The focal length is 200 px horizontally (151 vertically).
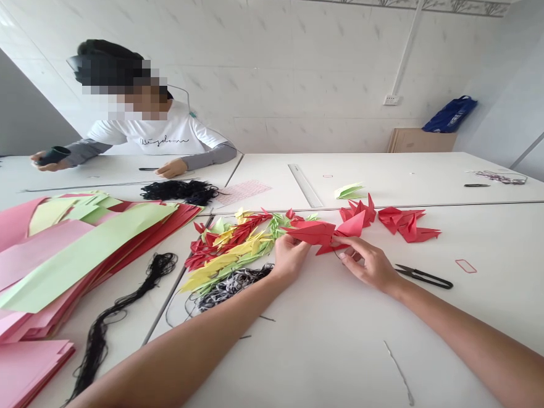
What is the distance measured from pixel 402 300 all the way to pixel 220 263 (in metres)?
0.33

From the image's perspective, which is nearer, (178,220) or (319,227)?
(319,227)

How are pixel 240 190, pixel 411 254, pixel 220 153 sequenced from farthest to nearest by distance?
pixel 220 153 > pixel 240 190 > pixel 411 254

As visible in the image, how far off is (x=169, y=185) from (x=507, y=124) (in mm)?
1979

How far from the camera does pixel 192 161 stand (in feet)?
2.82

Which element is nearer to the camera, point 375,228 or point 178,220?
point 375,228

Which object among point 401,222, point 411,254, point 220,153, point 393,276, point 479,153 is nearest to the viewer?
point 393,276

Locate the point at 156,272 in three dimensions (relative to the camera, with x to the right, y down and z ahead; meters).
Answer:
(-0.211, 0.174, 0.428)

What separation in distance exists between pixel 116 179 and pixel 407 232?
3.223ft

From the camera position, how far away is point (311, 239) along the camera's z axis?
0.34 metres

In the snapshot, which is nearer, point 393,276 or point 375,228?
point 393,276

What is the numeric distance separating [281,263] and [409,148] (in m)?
2.08

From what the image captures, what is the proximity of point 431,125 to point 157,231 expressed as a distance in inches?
91.33

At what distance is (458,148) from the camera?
1.51 m

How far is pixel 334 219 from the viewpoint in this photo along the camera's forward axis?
1.708 feet

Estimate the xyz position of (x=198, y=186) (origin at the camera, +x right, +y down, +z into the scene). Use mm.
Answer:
(-223, -75, 693)

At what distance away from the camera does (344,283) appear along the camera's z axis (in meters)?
0.34

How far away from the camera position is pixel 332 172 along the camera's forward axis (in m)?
0.78

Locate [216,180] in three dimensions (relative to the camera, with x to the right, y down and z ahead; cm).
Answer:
(-18.9, -11.5, 77.9)

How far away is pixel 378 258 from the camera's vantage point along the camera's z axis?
29.1 centimetres

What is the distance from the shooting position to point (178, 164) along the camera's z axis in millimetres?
821

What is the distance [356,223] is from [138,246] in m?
0.49

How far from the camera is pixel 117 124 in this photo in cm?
99.8
